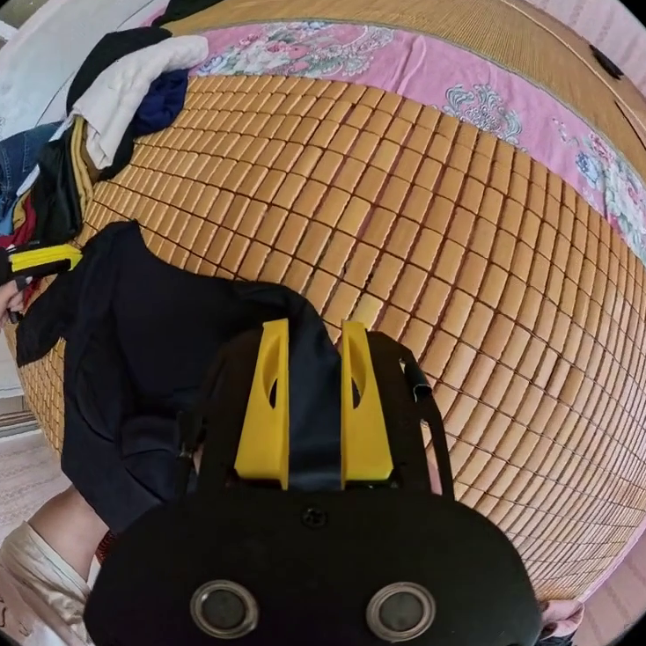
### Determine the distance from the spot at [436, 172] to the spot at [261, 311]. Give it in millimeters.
210 millimeters.

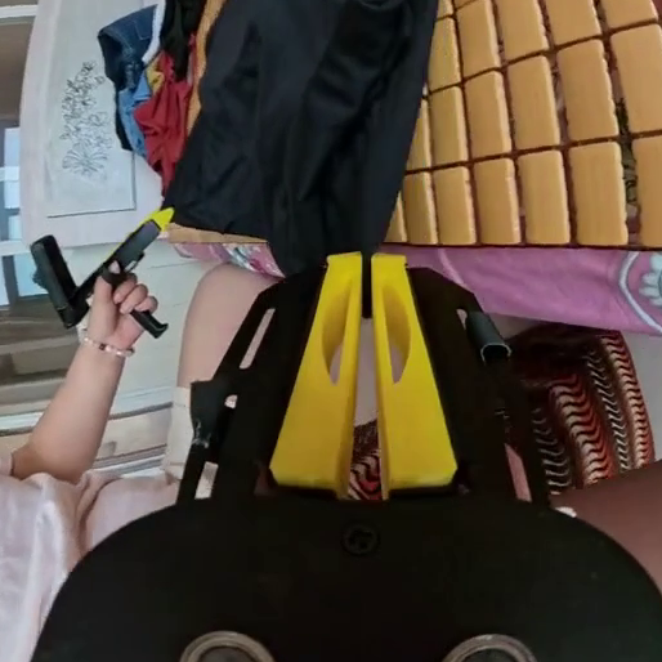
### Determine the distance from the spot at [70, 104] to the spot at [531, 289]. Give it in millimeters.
1344 millimeters.

